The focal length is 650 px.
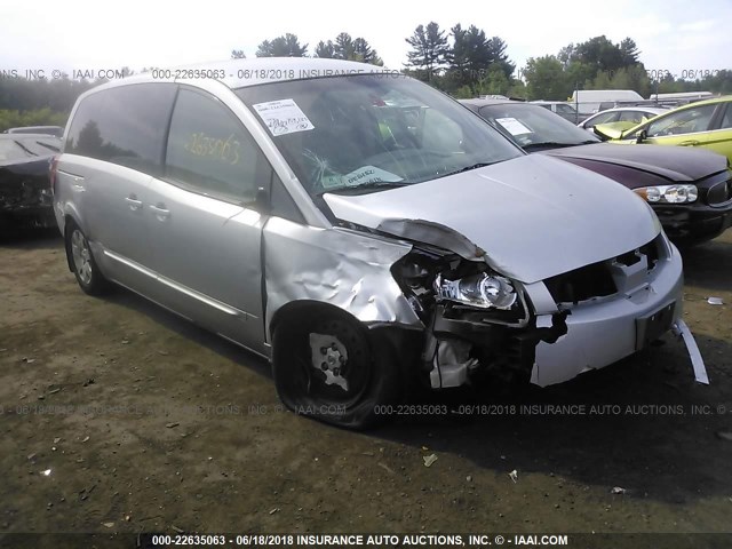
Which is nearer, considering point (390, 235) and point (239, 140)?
point (390, 235)

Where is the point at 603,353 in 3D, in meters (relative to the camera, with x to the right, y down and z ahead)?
(1.02, 0.34, 2.79)

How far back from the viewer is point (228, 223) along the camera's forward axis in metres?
3.44

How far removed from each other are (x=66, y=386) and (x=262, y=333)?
1.40 m

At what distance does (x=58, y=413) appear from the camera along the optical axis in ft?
11.7

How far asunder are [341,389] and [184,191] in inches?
59.8

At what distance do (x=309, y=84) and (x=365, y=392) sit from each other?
1.83 meters

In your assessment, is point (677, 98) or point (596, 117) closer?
point (596, 117)

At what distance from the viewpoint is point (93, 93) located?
5.16m

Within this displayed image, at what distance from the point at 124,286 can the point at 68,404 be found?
4.34 feet

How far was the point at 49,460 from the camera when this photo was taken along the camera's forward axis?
3.13 meters

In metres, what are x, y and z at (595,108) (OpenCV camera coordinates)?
(10.45, -7.58, 29.44)

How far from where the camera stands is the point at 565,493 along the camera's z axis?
8.71 ft

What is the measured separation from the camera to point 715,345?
388 centimetres

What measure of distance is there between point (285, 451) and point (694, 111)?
7.11 m

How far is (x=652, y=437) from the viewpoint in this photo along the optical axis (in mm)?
3006

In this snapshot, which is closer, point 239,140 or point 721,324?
point 239,140

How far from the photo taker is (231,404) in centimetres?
357

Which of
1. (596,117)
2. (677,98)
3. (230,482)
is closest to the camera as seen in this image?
(230,482)

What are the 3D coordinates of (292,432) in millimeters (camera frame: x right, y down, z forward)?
(-370, 795, 3242)

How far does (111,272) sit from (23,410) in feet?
4.84

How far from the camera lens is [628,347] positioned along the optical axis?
113 inches

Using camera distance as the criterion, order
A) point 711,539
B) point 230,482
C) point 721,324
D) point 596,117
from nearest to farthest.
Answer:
point 711,539
point 230,482
point 721,324
point 596,117
